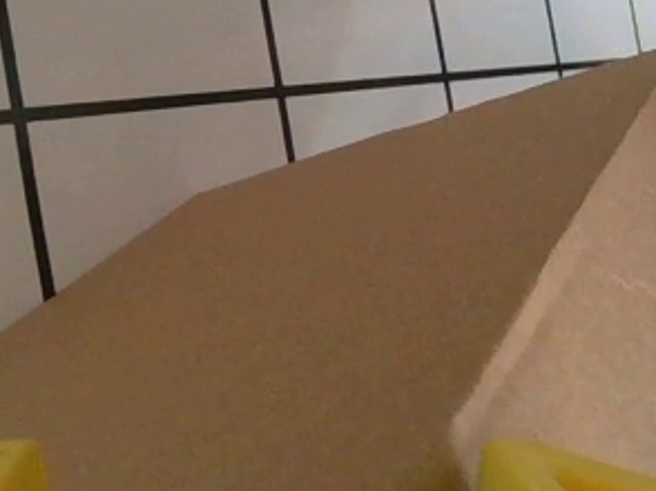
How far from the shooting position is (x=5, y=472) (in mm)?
81

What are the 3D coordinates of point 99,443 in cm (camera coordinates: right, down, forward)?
(-3.5, 3.0, 13.7)

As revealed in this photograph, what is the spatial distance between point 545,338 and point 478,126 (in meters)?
0.084

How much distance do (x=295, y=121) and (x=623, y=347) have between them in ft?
0.606

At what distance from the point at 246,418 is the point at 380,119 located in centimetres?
22.7

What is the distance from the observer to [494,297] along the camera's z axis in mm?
127

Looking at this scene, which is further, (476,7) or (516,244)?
(476,7)

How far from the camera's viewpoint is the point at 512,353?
117 mm

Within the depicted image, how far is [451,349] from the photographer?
4.69 inches

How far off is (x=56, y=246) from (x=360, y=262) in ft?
0.349

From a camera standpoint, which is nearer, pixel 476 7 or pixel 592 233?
pixel 592 233

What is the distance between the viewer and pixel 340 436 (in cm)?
11.1

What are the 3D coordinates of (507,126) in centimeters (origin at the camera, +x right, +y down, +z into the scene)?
(3.8, -2.5, 18.8)

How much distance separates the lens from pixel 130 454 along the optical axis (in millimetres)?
129

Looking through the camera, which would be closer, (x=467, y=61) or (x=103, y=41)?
(x=103, y=41)

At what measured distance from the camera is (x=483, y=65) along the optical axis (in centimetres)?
39.4

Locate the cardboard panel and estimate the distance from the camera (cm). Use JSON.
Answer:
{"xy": [268, 360], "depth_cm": 14.0}

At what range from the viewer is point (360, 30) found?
33.2 centimetres
